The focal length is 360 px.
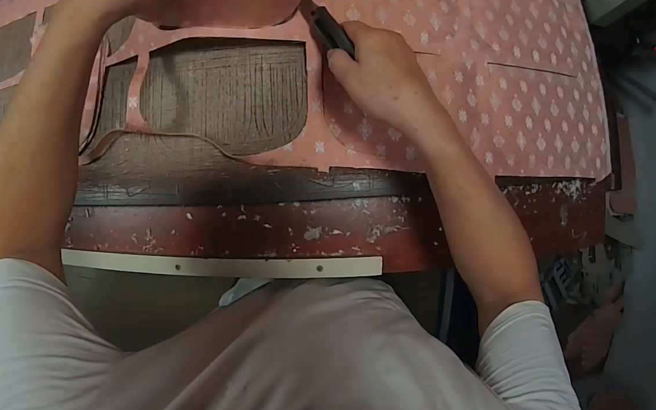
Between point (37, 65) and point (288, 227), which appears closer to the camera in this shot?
point (37, 65)

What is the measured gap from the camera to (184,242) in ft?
1.449

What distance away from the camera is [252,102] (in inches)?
16.10

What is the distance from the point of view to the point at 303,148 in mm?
409

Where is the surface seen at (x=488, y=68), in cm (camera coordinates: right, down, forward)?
(22.3, -17.2, 42.0)

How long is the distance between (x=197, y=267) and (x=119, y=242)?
128 millimetres

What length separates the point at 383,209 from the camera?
449 mm

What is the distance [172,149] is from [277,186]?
0.454ft

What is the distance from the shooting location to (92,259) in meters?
0.439

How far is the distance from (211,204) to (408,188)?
0.827ft

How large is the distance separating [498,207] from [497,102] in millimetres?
195

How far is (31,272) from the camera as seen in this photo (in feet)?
0.626

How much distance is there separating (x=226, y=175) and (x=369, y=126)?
180 mm

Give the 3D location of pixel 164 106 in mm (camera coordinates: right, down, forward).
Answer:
(-202, -123, 404)

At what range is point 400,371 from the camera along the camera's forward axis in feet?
0.783

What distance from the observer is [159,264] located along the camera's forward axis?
0.436m

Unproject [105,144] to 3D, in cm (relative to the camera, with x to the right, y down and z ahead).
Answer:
(-28.8, -7.6, 39.7)

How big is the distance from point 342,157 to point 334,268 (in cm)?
13.2

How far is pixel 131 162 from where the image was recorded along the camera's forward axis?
40.4cm
